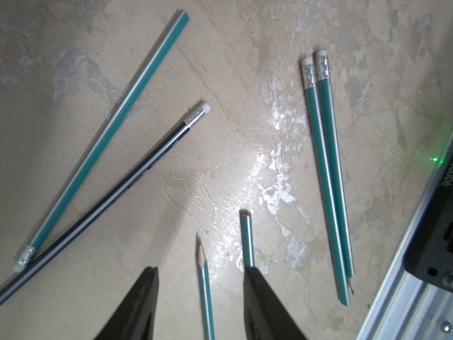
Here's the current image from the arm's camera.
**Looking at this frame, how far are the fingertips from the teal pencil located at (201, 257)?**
5cm.

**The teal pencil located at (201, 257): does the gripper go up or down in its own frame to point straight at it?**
Down.

